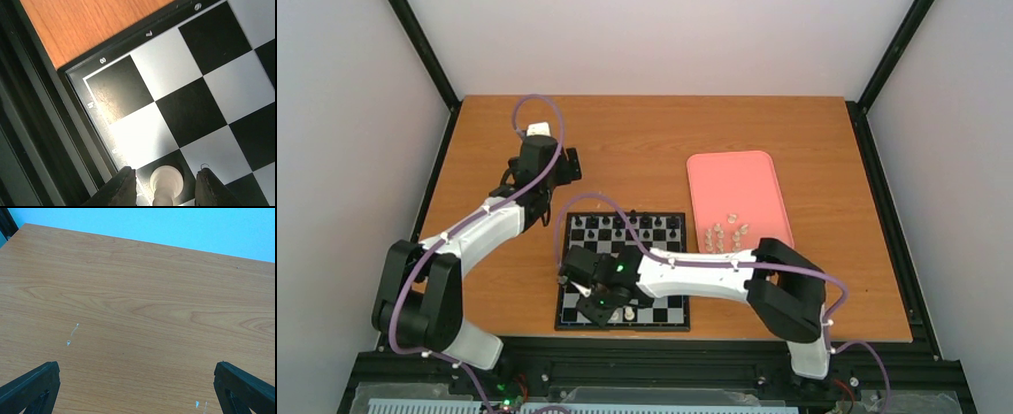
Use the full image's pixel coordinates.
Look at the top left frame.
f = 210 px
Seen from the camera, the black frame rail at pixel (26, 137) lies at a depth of 15.4 centimetres.
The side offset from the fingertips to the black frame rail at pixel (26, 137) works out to 10.6 centimetres left.
